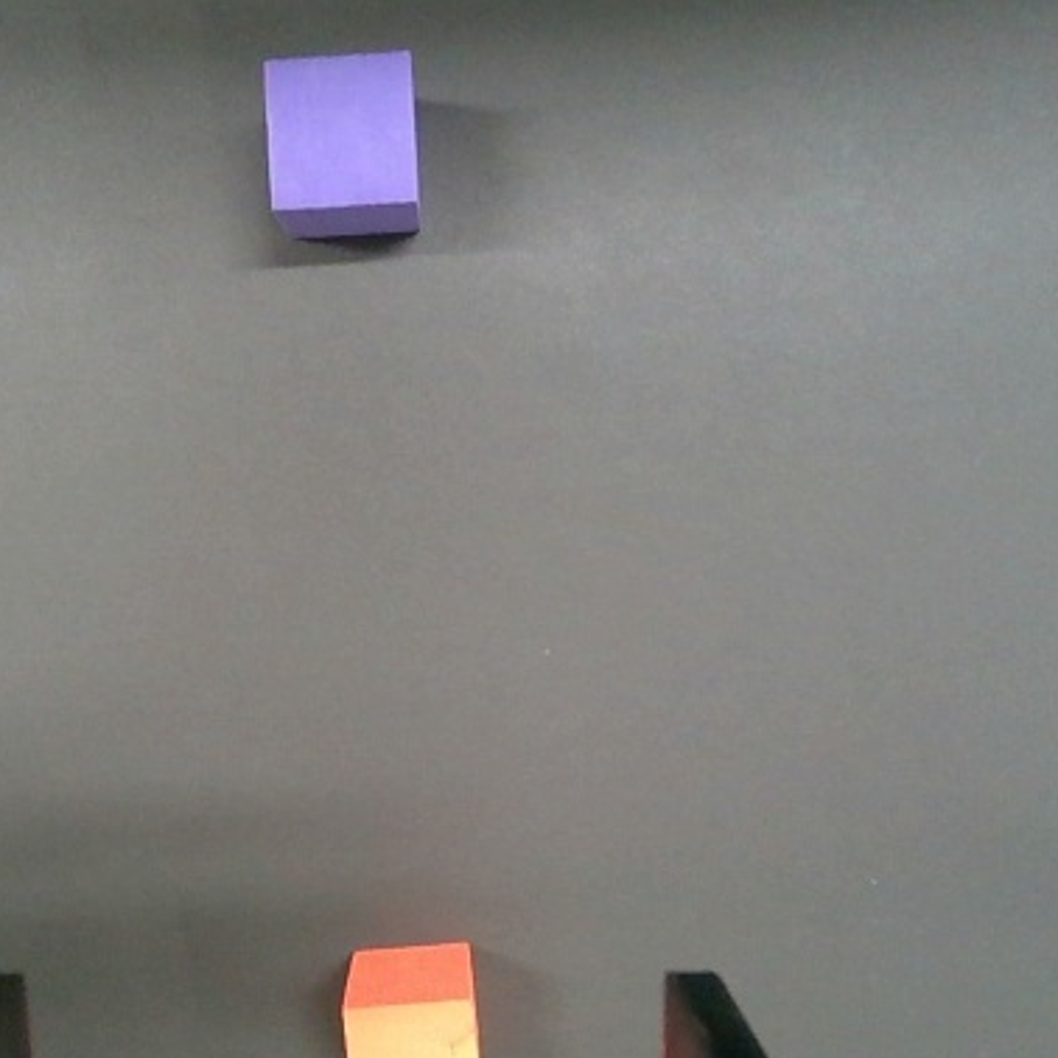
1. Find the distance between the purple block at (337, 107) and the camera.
about 44.5 centimetres
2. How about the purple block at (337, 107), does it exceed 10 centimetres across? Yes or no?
no
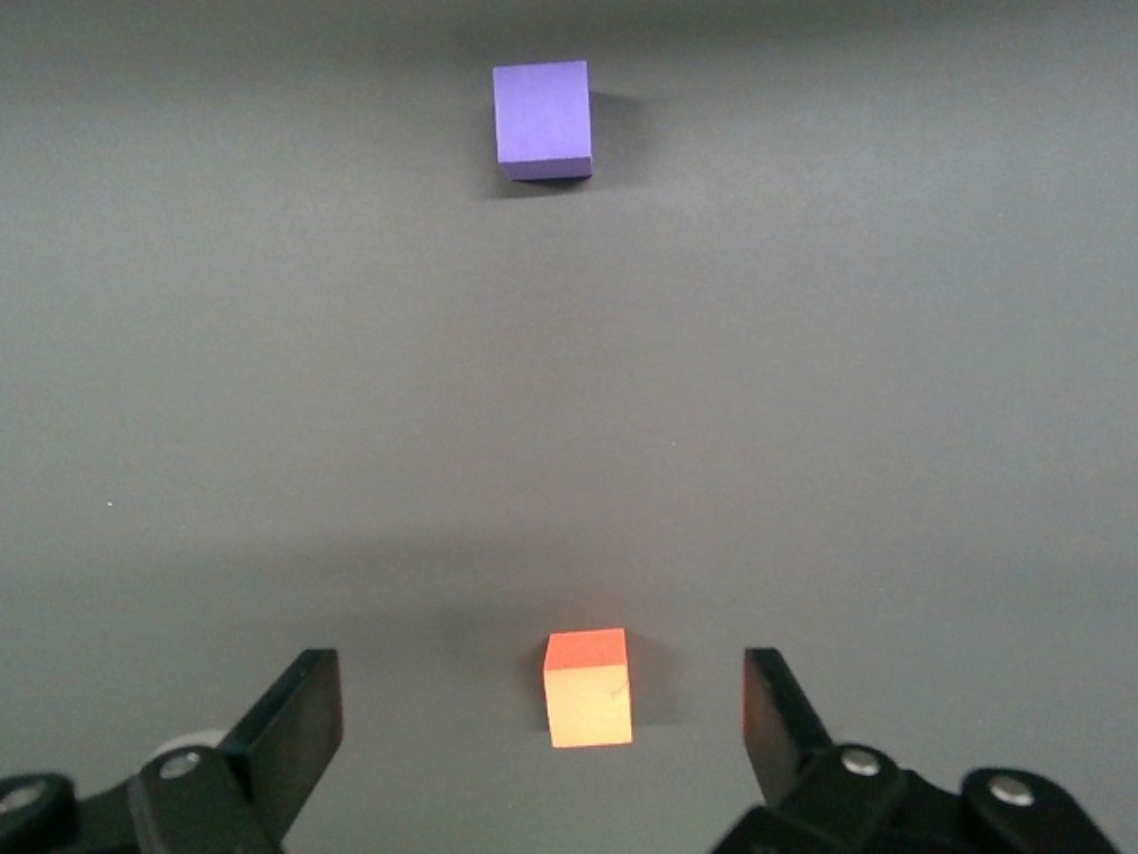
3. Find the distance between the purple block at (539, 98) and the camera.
about 44.4 centimetres
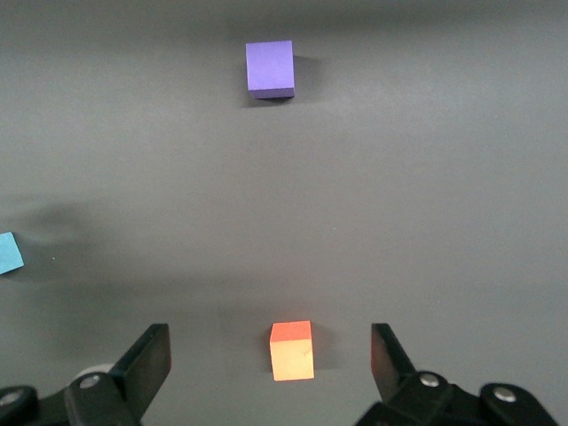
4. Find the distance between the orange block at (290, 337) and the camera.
about 50.9 centimetres
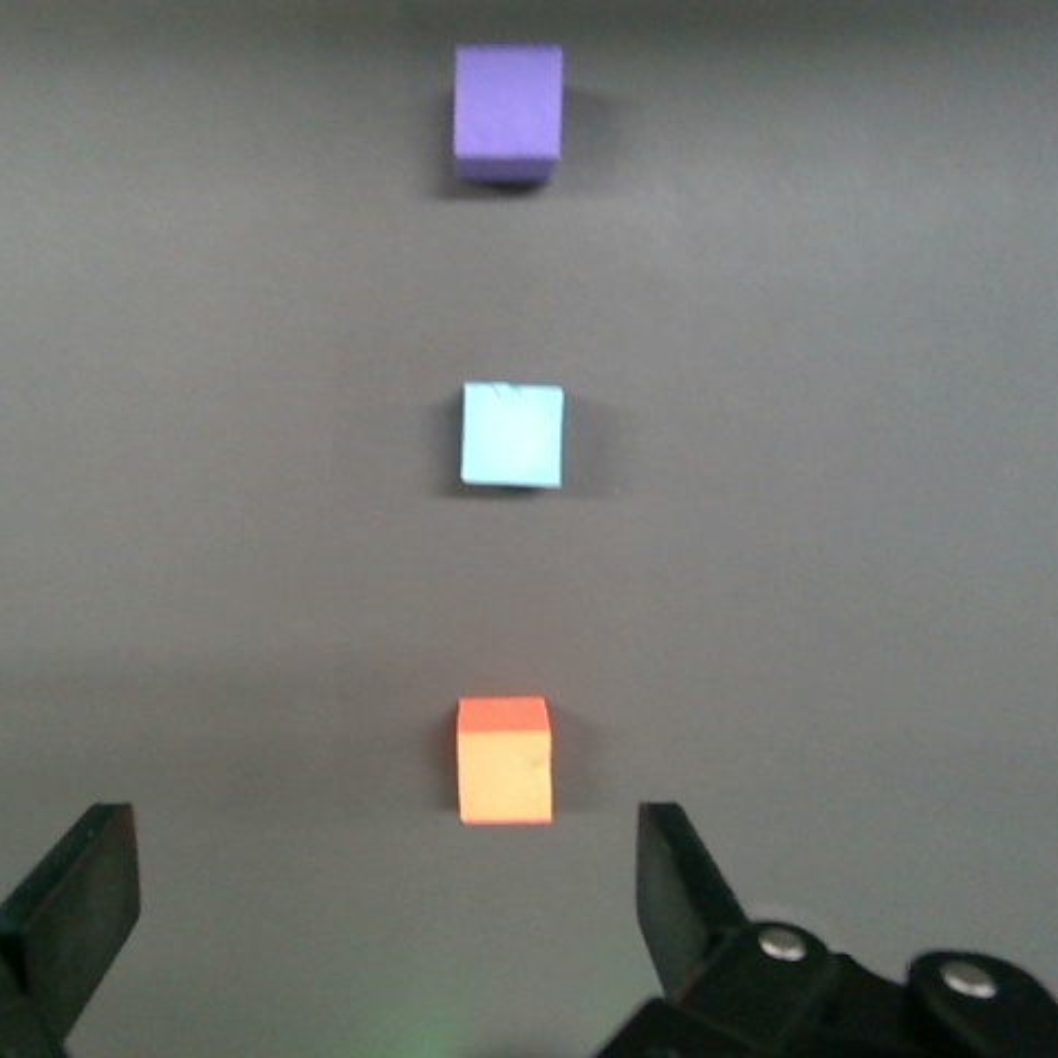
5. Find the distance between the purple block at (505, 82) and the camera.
about 49.1 centimetres
